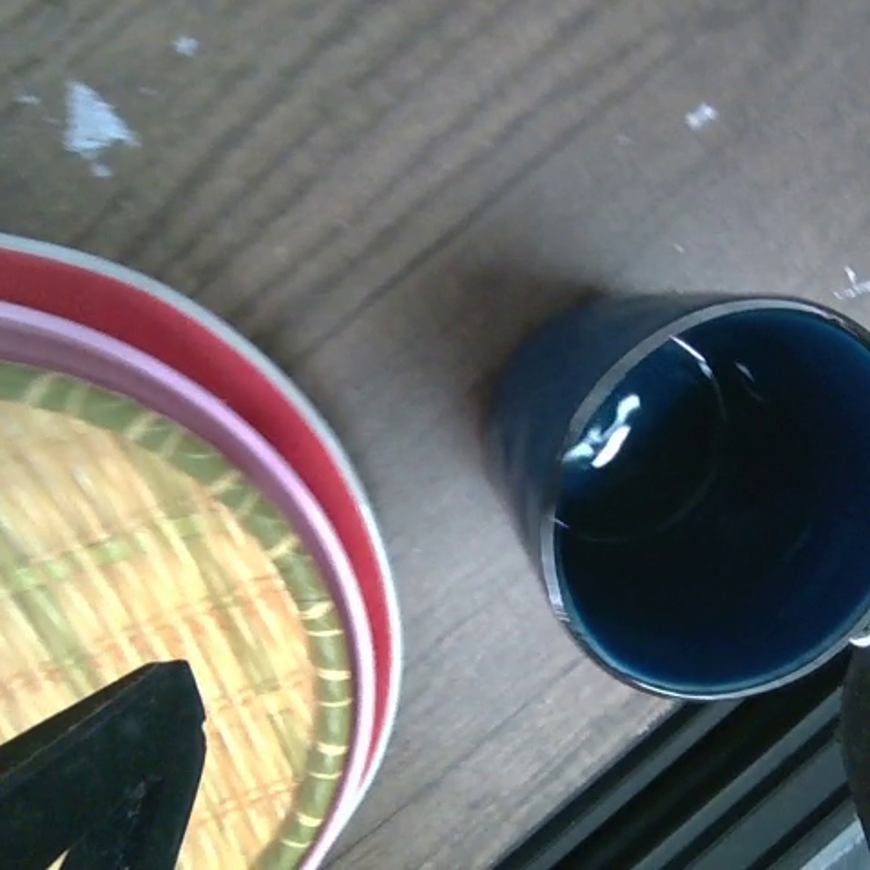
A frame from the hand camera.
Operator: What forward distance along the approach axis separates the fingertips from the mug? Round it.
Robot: 13 centimeters.
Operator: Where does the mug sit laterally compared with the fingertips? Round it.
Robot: Right by 6 centimeters.
